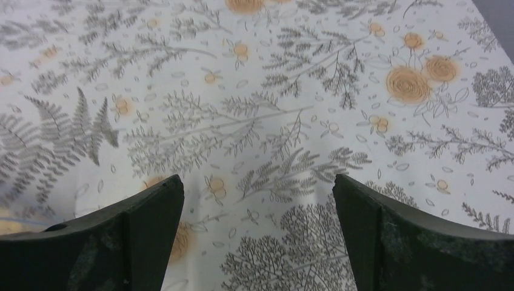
Operator: Report the distance the floral table cover @ (256, 96) lies ahead of the fingertips along the gripper's heading. I need it in cm. A rough figure will do. Just the number.
Robot: 10
Operator: Would the tool's pointing direction hit within 5 centimeters of the floral table cover @ (256, 96)? Write 1 for yes and 0 for no.
Robot: 1
